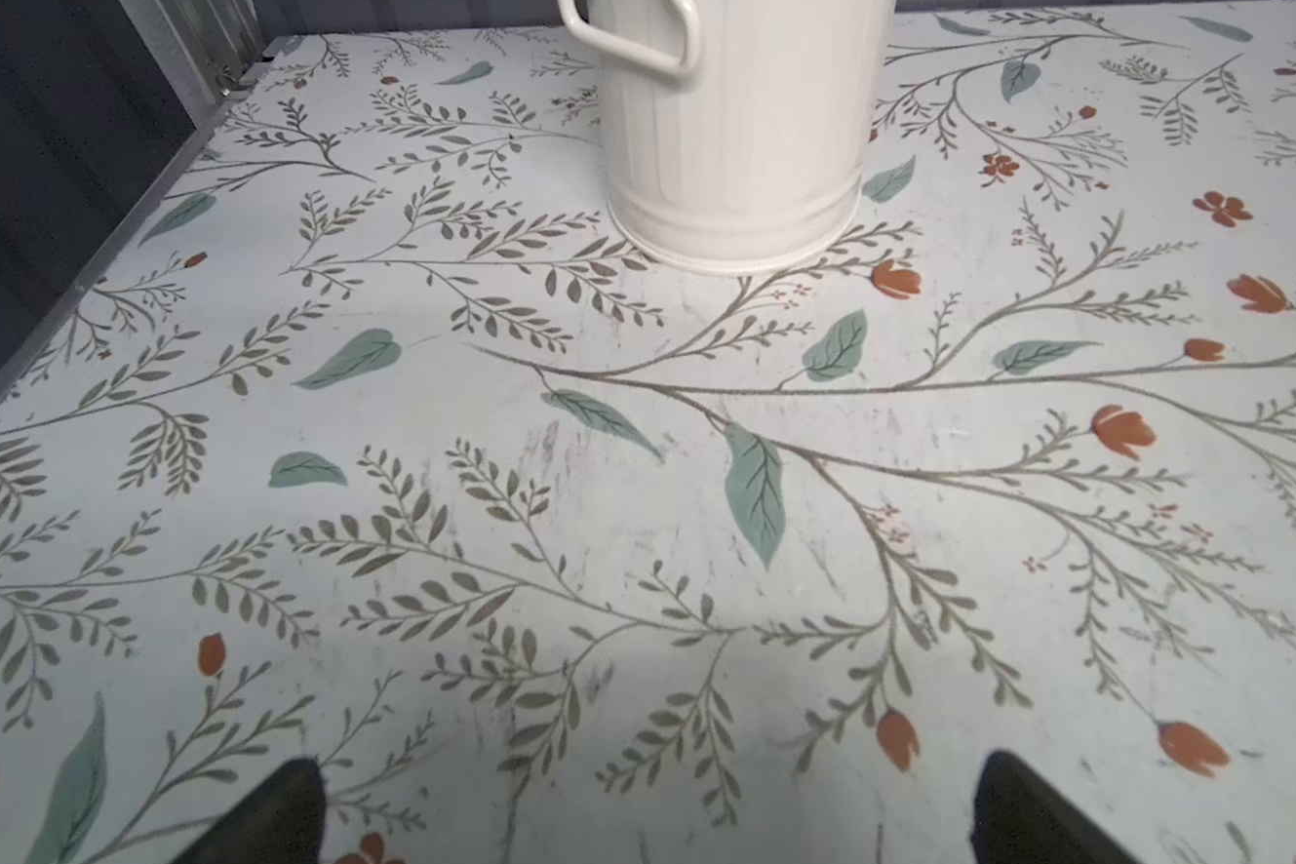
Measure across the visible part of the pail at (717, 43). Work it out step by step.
Actual span: about 8.6 cm
Edge pixels: (568, 30), (881, 59)
Apparent span = sqrt((881 - 568)^2 + (59 - 30)^2) = 314 px
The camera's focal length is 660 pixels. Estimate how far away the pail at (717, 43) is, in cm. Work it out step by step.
Distance from the camera = focal length * actual span / apparent span = 660 * 8.6 / 314 = 18.1 cm
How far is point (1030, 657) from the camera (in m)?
0.14
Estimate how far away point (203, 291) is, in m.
0.23
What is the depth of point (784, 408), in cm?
18.4
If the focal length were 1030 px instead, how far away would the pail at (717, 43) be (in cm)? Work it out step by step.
Distance from the camera = focal length * actual span / apparent span = 1030 * 8.6 / 314 = 28.2 cm
